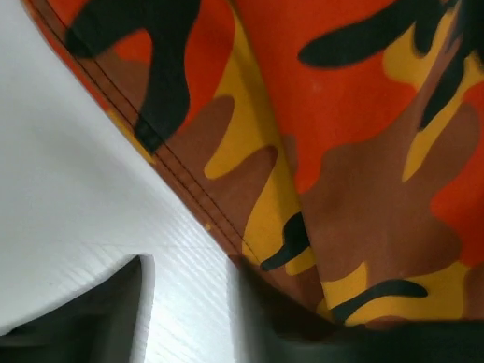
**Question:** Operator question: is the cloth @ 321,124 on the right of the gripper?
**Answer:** Yes

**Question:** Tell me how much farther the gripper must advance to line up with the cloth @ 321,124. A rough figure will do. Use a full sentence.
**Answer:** The axial distance from the jaws to the cloth @ 321,124 is 5 centimeters.

